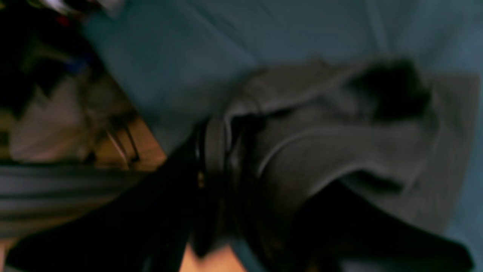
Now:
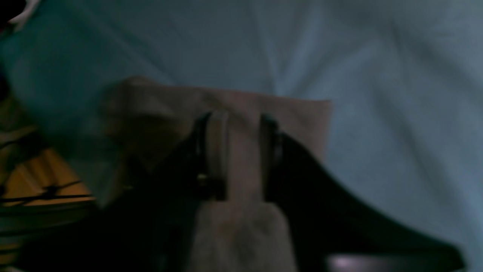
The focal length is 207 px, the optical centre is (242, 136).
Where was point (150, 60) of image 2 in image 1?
[233, 38]
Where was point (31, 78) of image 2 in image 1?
[124, 59]
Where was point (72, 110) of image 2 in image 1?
[158, 89]
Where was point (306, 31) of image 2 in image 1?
out of view
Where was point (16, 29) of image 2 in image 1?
[110, 14]
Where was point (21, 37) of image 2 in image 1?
[117, 22]
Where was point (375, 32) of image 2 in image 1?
out of view
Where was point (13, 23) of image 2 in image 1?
[110, 10]
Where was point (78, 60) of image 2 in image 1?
[164, 41]
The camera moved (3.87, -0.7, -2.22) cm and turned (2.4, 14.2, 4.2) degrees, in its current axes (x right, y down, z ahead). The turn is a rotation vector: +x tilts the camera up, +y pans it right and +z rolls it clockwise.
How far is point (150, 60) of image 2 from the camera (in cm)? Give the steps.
Same point in image 1: (233, 38)
Lens distortion: small
Corrected for the turn = (233, 38) rotated by (-2.4, -14.2, -4.2) degrees = (173, 47)
Parallax in x = 173 − 150 = 23 px
Pixels from centre = 173 − 242 = -69 px
Depth = (focal length × move right − pixels from centre × move ahead) / parallax = (207 × 3.87 − (-69) × (-2.22)) / 23 = (801.09 − 153.18) / 23 = 647.91 / 23 = 28.2 cm
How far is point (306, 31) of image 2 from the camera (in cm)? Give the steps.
Same point in image 1: out of view, so can't triangulate
Estimated depth ≈ 25.2 cm
